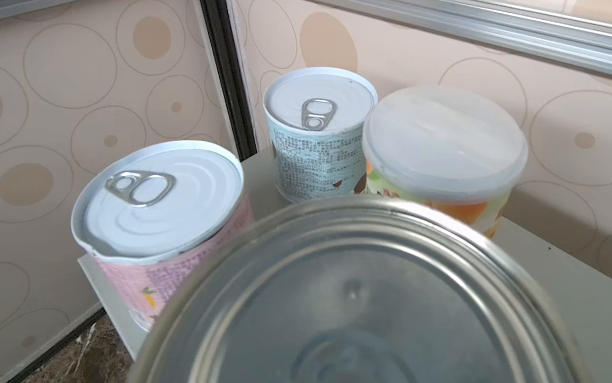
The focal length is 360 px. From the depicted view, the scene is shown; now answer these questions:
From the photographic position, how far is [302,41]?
1.708 feet

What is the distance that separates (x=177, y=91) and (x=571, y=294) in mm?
605

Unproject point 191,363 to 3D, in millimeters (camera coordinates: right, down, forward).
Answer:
(-21, 30, 72)

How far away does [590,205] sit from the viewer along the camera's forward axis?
354mm

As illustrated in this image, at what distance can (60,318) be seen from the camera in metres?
0.65

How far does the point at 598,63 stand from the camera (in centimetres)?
25.3

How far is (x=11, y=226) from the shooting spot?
1.765ft

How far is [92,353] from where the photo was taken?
582 millimetres

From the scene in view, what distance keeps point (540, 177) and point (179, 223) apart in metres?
0.39

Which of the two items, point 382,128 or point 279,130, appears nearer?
point 382,128

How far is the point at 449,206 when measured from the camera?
140 mm

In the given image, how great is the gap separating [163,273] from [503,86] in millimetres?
356

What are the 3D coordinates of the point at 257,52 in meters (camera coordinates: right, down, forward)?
(-0.079, -0.220, 0.604)

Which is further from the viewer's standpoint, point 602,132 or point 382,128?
point 602,132

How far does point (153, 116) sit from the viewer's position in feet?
2.01

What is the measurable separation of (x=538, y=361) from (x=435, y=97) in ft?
0.44

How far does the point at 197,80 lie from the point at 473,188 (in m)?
0.59

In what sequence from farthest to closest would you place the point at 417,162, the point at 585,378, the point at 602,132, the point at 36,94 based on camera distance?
the point at 36,94, the point at 602,132, the point at 417,162, the point at 585,378

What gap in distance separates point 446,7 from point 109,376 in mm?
617

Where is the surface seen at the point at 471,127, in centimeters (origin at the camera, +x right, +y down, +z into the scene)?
(7.6, -2.8, 15.4)

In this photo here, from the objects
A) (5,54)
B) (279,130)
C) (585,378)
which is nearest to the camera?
(585,378)

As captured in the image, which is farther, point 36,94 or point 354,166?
point 36,94

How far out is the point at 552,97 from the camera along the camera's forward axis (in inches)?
12.72
